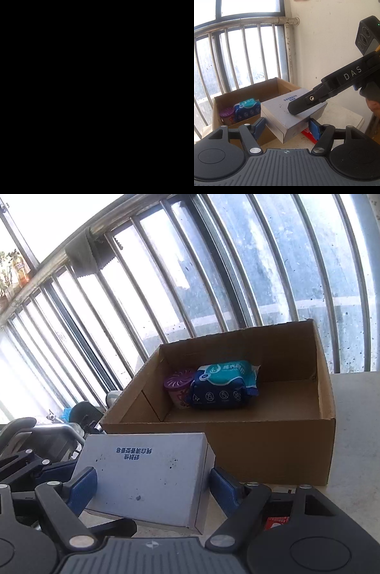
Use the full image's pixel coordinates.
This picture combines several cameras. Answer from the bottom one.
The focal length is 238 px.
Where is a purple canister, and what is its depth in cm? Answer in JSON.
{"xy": [177, 387], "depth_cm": 47.3}
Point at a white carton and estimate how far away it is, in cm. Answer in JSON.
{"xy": [148, 478], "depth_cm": 11.9}
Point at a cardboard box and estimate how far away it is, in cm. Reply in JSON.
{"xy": [267, 446], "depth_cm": 23.4}
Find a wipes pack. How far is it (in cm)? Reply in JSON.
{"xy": [222, 384], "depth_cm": 41.5}
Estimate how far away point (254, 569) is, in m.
0.04
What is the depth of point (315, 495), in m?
0.07
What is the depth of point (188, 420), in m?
0.47
